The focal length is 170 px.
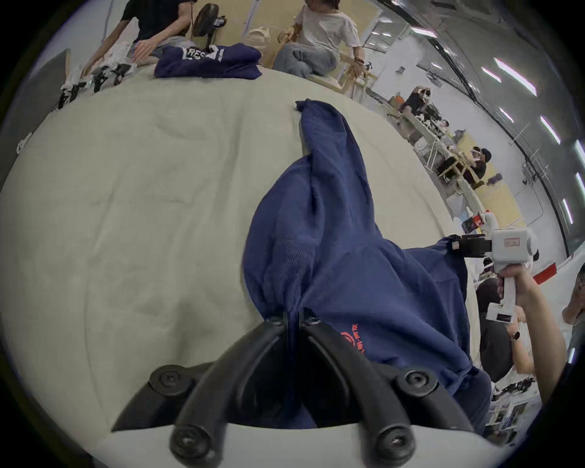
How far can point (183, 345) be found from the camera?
104mm

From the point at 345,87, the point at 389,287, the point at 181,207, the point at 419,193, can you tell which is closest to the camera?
the point at 181,207

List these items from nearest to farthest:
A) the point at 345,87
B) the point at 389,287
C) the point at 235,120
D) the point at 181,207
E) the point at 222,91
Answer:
the point at 181,207, the point at 389,287, the point at 235,120, the point at 222,91, the point at 345,87

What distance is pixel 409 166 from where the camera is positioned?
1.498ft

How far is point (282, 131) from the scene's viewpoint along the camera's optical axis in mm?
268

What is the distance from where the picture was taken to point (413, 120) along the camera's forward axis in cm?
256.6

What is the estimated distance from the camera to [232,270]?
0.15 metres

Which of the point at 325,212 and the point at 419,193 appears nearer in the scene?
the point at 325,212

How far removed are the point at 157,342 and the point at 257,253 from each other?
12.1 centimetres

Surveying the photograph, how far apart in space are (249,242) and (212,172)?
0.10 metres

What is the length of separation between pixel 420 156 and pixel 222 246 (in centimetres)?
379.4

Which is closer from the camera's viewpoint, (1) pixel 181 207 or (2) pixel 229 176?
(1) pixel 181 207

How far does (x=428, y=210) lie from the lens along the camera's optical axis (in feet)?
1.19

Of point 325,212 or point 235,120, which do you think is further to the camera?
point 235,120

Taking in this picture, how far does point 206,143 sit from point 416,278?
350 mm

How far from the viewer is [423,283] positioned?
200 millimetres

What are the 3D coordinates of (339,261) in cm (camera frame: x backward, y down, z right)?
(-16.3, 2.6, 4.6)

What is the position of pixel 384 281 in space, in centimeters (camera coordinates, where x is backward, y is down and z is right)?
(-17.8, 5.5, 10.7)

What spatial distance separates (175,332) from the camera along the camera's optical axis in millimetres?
106

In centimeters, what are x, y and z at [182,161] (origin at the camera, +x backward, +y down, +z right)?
(-17.4, -9.0, -13.6)

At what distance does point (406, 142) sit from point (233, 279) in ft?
3.13

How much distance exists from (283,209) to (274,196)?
0.078ft

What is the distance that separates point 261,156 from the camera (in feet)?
0.73
